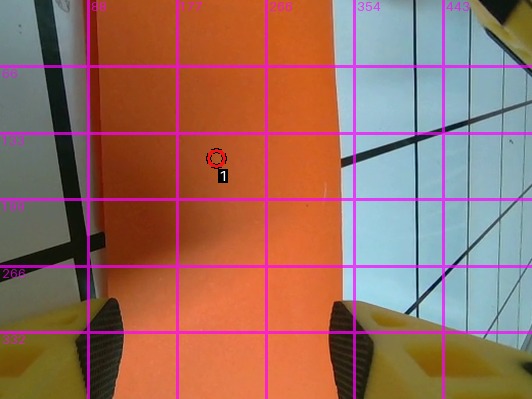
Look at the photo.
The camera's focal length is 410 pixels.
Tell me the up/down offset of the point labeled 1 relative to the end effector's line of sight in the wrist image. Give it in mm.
up by 22
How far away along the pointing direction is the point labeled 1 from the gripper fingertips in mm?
41
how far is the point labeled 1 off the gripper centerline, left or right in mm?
left by 3
